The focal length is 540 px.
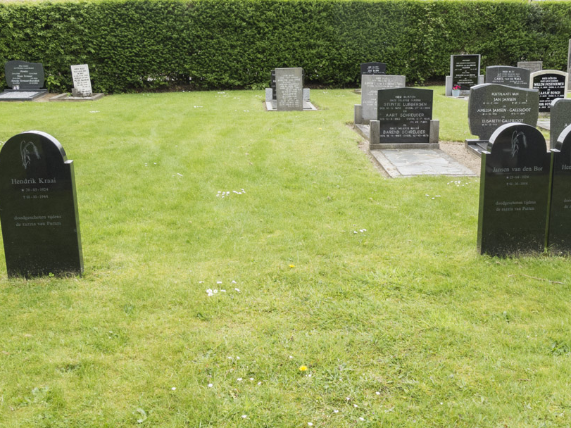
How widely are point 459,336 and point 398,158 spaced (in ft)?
20.0

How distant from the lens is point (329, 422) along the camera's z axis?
317cm

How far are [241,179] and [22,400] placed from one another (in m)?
5.37

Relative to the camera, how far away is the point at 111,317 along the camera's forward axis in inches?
174

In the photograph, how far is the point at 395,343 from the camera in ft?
13.0

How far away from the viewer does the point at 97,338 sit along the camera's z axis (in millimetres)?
4131

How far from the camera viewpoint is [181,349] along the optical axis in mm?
3955

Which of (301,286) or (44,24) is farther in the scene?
(44,24)

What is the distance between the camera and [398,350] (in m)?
3.85

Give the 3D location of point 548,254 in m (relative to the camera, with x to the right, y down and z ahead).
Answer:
(2.60, 0.40, 5.27)

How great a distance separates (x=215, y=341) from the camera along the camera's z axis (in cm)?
404

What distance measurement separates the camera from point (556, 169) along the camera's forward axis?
16.6 feet

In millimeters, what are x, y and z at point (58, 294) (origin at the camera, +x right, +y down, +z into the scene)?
(-1967, 698, 4819)

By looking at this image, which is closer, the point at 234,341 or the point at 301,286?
the point at 234,341

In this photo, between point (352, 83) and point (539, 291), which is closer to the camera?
point (539, 291)

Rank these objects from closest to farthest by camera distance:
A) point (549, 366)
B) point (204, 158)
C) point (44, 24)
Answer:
1. point (549, 366)
2. point (204, 158)
3. point (44, 24)

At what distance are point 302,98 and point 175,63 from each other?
316 inches

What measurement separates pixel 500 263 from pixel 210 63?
1863 centimetres

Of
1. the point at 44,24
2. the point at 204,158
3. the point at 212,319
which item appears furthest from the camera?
the point at 44,24

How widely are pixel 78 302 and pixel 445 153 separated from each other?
294 inches

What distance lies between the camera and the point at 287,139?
11496mm

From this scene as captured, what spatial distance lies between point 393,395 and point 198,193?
5.03m

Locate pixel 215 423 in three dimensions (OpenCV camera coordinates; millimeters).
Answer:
(-403, 1217, 3197)
